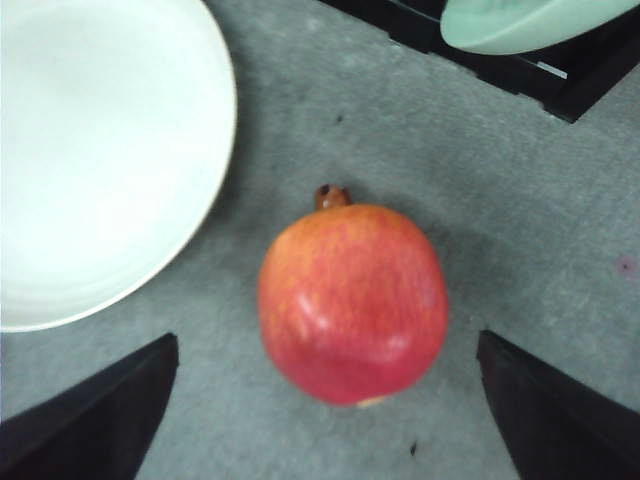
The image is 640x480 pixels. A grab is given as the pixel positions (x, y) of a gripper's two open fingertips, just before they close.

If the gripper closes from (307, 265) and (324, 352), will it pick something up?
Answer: No

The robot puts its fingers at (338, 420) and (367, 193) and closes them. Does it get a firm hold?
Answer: Yes

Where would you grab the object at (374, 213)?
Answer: [[238, 305], [465, 298]]

